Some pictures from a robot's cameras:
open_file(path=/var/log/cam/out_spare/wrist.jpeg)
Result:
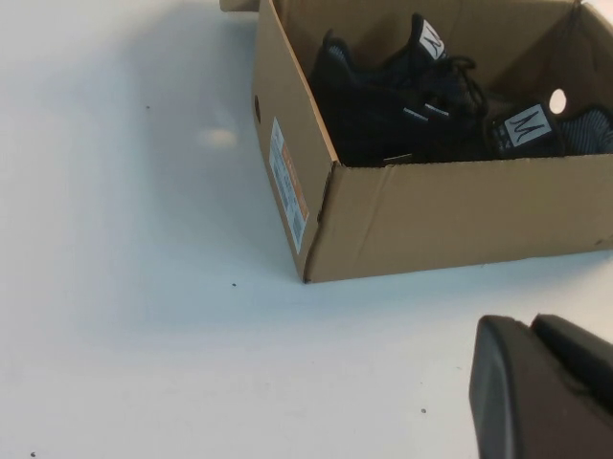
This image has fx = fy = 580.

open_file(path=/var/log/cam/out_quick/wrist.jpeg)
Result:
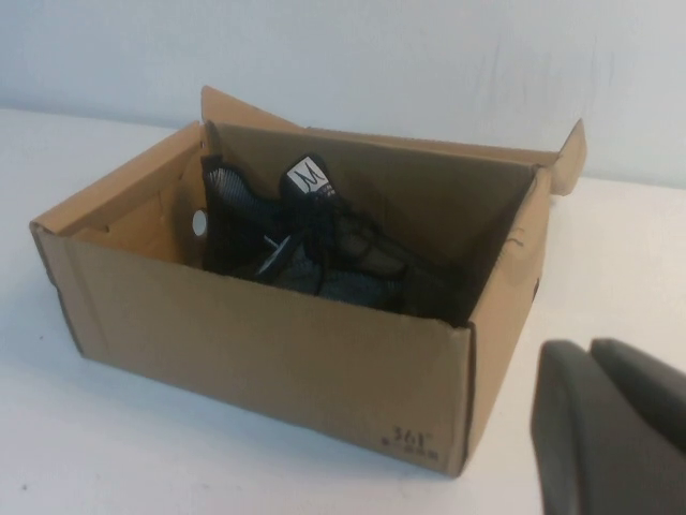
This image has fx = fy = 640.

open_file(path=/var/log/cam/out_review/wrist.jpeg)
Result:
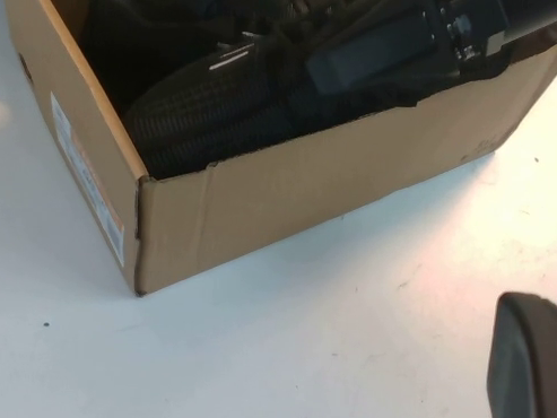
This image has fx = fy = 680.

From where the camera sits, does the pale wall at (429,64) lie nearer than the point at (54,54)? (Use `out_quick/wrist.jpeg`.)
Yes
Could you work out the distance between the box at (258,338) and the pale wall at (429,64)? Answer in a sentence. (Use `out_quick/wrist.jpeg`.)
The vector from the box at (258,338) to the pale wall at (429,64) has a length of 44.6 centimetres.
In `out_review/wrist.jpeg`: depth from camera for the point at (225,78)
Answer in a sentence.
Along the camera's viewing axis, the point at (225,78) is 37.9 centimetres out.
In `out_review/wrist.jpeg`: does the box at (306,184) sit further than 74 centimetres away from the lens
No
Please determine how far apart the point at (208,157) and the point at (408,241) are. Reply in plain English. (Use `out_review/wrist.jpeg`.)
Straight-line distance, the point at (208,157) to the point at (408,241): 18.0 centimetres.
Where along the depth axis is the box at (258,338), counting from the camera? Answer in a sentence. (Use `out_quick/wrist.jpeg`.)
The estimated depth of the box at (258,338) from the camera is 42.4 centimetres.
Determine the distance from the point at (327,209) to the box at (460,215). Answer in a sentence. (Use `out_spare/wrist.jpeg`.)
The estimated distance from the box at (460,215) to the point at (327,209) is 10.5 centimetres.
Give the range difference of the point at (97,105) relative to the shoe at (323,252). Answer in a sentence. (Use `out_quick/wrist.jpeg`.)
The depth gap between the shoe at (323,252) and the farther point at (97,105) is 50.5 centimetres.
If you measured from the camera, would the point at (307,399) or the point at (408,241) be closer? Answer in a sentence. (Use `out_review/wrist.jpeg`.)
Of the point at (307,399) and the point at (408,241), the shallower in depth is the point at (307,399).
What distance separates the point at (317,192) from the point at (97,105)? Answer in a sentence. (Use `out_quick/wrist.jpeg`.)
From the point at (317,192) to the point at (97,105) it is 61.4 centimetres.
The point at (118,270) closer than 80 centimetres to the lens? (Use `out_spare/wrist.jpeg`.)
Yes
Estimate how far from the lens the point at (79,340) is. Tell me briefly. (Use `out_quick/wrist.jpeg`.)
The point at (79,340) sits 51.2 centimetres from the camera.
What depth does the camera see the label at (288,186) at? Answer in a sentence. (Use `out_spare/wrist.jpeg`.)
The range from the camera to the label at (288,186) is 45.1 centimetres.
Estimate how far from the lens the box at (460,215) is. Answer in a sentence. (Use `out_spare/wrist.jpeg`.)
The image puts the box at (460,215) at a depth of 41.9 centimetres.
